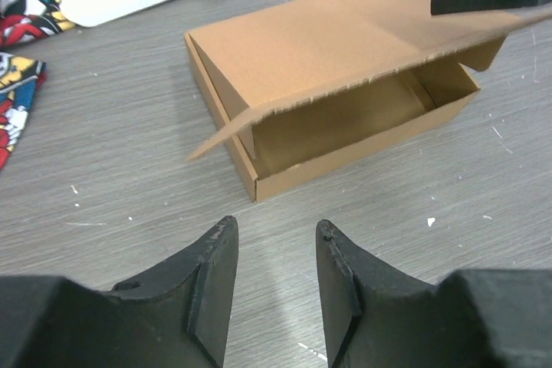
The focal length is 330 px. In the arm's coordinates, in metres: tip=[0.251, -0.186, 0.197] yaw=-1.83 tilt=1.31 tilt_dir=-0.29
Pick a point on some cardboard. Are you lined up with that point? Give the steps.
Cardboard: at (332, 77)
Where the gripper would land if lowered vertically: (262, 285)
Gap right in the picture ≈ 0.041 m
Gap up in the picture ≈ 0.121 m
Picture right, in the arm's axes = (cos(yaw), sin(yaw)) = (cos(-1.83), sin(-1.83)) = (-0.256, -0.967)
Picture up, in the arm's axes = (-sin(yaw), cos(yaw)) = (0.967, -0.256)
Move = gap right · picture right + gap up · picture up = 0.041 · (-0.256, -0.967) + 0.121 · (0.967, -0.256) = (0.107, -0.071) m
Goal = tip + move = (0.251, -0.186) + (0.107, -0.071) = (0.358, -0.257) m
Length of the move = √(0.107² + (-0.071)²) = 0.128 m
Lined up (within 0.02 m)? 0.128 ≥ 0.02, so no
